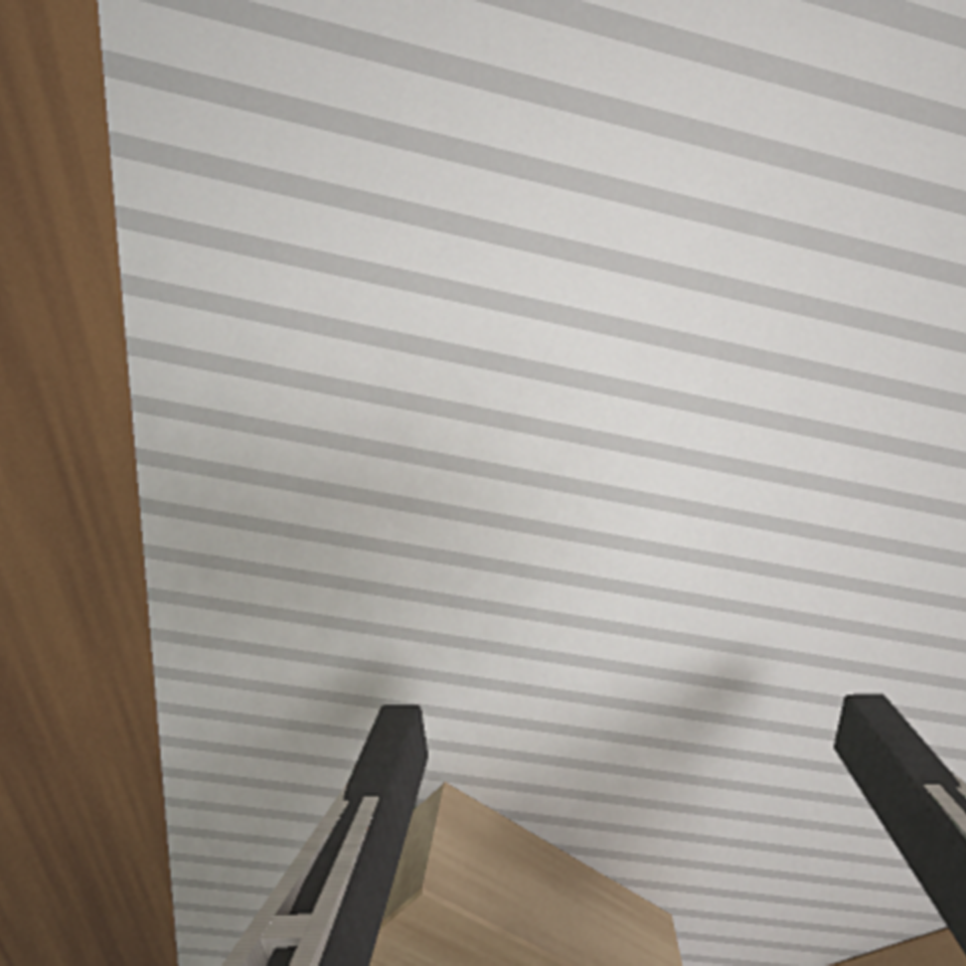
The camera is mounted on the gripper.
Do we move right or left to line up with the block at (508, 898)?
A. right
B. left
B.
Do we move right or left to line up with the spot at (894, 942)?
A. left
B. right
B.
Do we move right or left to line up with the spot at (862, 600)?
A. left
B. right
B.
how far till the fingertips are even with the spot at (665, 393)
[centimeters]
2.0 cm
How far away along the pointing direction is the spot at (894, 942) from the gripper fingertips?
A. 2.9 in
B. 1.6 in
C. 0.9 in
C.
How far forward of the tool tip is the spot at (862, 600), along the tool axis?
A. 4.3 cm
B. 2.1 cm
B.
